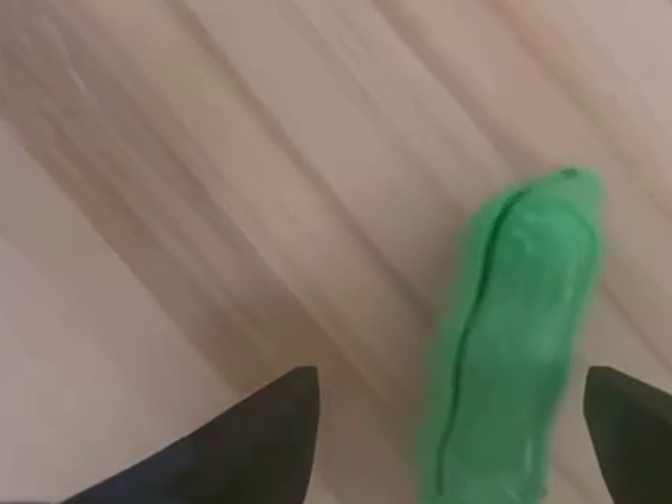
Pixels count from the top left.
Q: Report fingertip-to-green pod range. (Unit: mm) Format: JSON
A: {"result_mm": 12}
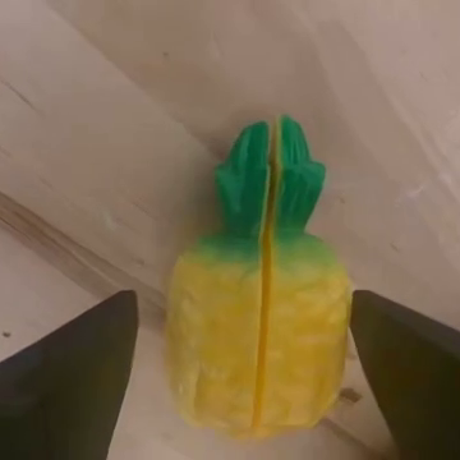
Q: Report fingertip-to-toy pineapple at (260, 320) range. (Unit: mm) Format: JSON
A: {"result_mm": 13}
